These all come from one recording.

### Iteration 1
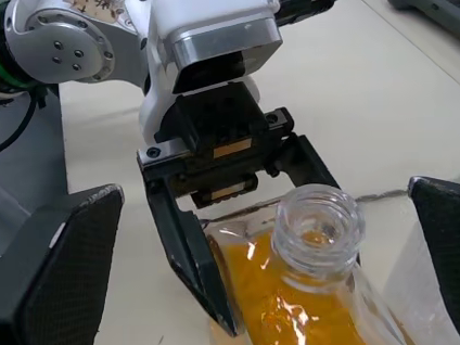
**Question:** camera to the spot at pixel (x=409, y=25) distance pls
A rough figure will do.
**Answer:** 51 cm


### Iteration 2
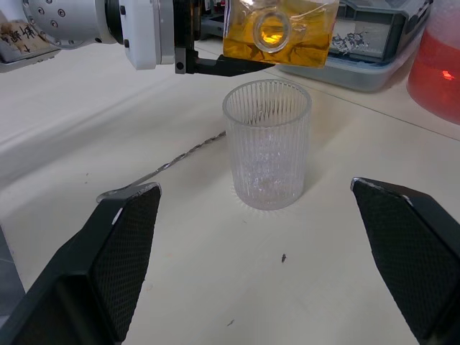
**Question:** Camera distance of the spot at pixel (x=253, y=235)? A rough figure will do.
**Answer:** 24 cm

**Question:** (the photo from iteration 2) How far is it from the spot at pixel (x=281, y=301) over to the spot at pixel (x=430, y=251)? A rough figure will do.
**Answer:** 15 cm

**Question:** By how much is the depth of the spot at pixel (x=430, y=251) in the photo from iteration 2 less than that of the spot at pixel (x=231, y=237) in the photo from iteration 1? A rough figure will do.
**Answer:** 11 cm


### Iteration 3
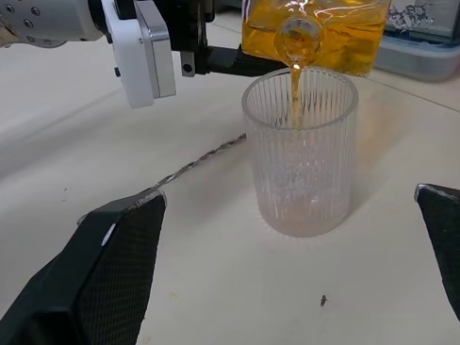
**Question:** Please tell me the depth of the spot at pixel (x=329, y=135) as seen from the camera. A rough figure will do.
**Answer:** 19 cm


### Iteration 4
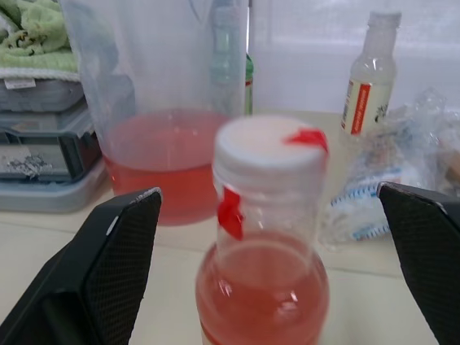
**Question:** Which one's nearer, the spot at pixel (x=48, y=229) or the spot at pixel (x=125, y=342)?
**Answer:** the spot at pixel (x=125, y=342)

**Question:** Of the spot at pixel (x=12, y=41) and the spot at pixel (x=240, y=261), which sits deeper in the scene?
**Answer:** the spot at pixel (x=12, y=41)

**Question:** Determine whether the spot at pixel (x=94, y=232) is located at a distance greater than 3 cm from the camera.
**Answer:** yes


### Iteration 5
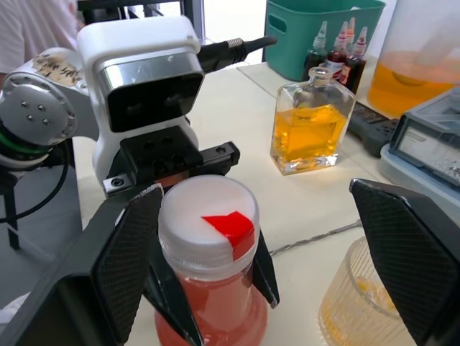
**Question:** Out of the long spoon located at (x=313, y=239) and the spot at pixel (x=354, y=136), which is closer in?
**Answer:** the long spoon located at (x=313, y=239)

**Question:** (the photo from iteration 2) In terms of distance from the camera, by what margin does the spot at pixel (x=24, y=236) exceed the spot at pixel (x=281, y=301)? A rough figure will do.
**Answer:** 6 cm

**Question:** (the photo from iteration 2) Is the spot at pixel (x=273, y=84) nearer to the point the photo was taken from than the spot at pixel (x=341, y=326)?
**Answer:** no

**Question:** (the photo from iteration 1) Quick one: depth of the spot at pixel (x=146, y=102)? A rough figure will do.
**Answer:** 21 cm

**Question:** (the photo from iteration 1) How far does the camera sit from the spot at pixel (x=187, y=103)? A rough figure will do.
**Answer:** 20 cm

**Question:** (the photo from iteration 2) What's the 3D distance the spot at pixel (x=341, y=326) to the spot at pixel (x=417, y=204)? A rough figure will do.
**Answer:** 15 cm

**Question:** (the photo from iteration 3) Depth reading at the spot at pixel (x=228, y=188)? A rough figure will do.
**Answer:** 30 cm

